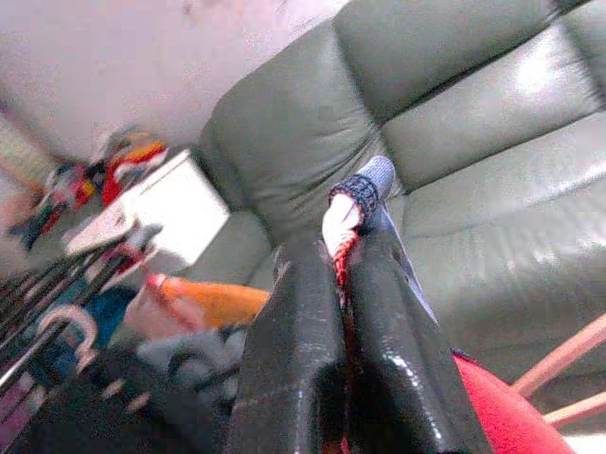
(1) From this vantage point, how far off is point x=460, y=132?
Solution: Judging by eye, point x=460, y=132 is 106 cm from the camera.
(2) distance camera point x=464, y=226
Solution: The distance between the camera and point x=464, y=226 comes out to 85 cm.
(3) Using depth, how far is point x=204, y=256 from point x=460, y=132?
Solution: The distance from point x=204, y=256 to point x=460, y=132 is 85 cm.
